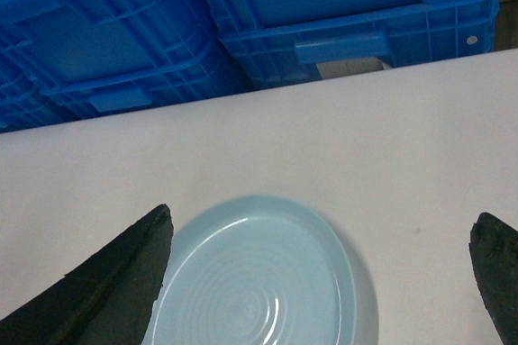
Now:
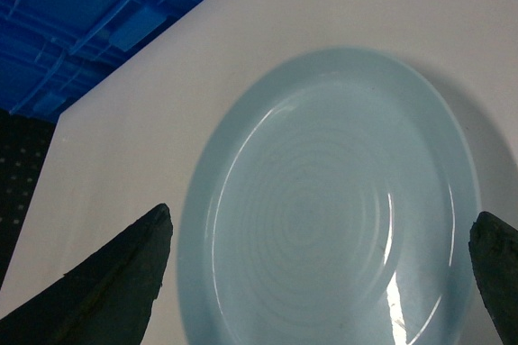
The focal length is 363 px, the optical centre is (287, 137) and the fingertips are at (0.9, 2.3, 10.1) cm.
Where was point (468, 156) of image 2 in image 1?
[355, 301]
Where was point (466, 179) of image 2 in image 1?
[350, 315]
